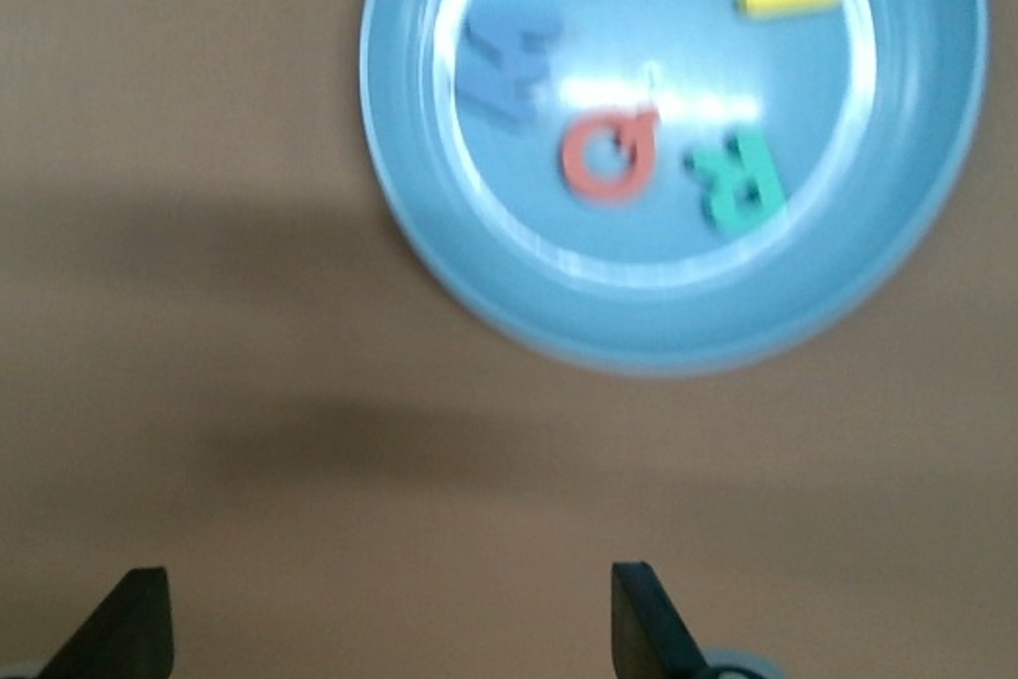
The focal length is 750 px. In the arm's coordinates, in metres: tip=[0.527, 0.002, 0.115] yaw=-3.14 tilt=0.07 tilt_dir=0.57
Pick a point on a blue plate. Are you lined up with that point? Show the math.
Blue plate: pixel (672, 70)
Going straight down, the gripper lands at: (429, 409)
Gap right in the image ≈ 0.086 m
Gap up in the image ≈ 0.122 m
Image right, in the arm's axes = (cos(yaw), sin(yaw)) = (cos(-3.14), sin(-3.14)) = (-1.000, -0.002)
Image up, in the arm's axes = (-sin(yaw), cos(yaw)) = (0.002, -1.000)
Move = gap right × image right + gap up × image up = 0.086 × (-1.000, -0.002) + 0.122 × (0.002, -1.000) = (-0.086, -0.122) m
New position = tip + move = (0.527, 0.002) + (-0.086, -0.122) = (0.441, -0.120) m
Length of the move = √((-0.086)² + (-0.122)²) = 0.149 m
Lined up (within 0.02 m)? 0.149 ≥ 0.02, so no
